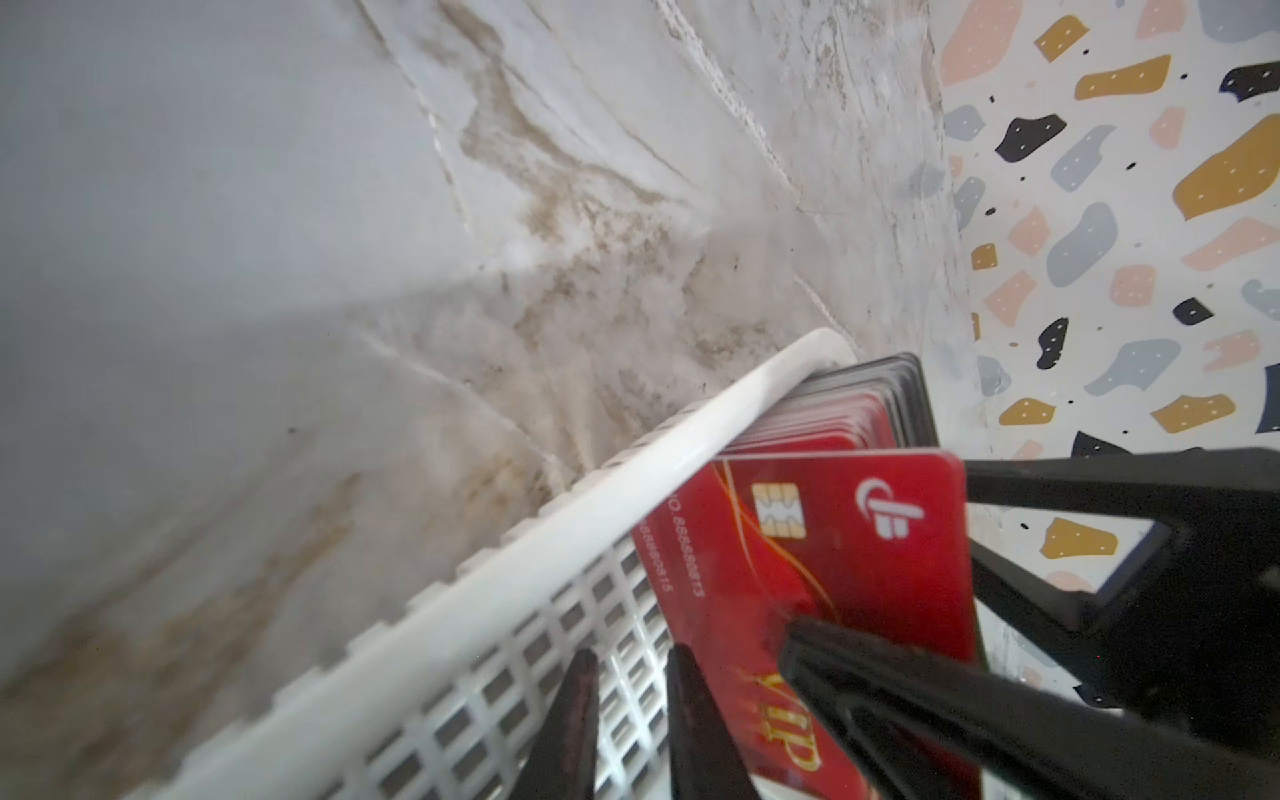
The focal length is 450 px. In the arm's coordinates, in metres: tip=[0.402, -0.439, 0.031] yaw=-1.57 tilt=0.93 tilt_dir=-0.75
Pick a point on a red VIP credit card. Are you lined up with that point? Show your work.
Red VIP credit card: at (829, 535)
Spot straight below the gripper: (604, 658)
Error right in the image ≈ 0.010 m
Error up in the image ≈ 0.028 m
Image right, in the arm's axes = (cos(yaw), sin(yaw)) = (cos(-1.57), sin(-1.57)) = (0.001, -1.000)
Image up, in the arm's axes = (-sin(yaw), cos(yaw)) = (1.000, 0.001)
Move = error right × image right + error up × image up = 0.010 × (0.001, -1.000) + 0.028 × (1.000, 0.001) = (0.028, -0.010) m
Target = tip + move = (0.402, -0.439) + (0.028, -0.010) = (0.430, -0.449) m
Distance to move = √(0.028² + (-0.010)²) = 0.030 m
Lined up (within 0.02 m)? 0.030 ≥ 0.02, so no
